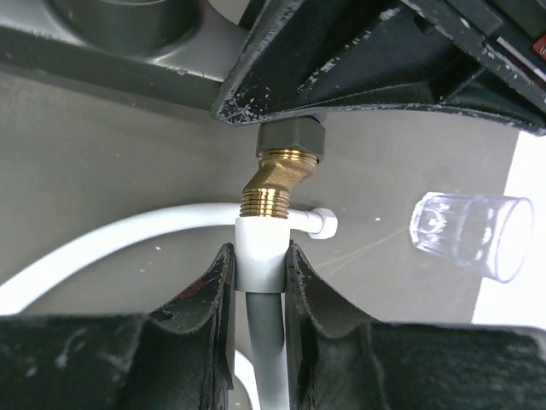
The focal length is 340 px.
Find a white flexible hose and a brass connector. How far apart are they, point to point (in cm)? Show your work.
White flexible hose: pixel (37, 279), depth ≈ 15.1 cm
Brass connector: pixel (283, 166), depth ≈ 13.2 cm
Difference in the image plane ≈ 12.2 cm
Depth difference = 15.1 − 13.2 = 1.9 cm
Total distance = √(difference in the image plane² + depth difference²) = √(12.2² + 1.9²) = 12.3 cm
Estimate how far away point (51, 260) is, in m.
0.154
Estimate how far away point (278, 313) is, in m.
0.125
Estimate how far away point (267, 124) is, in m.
0.134
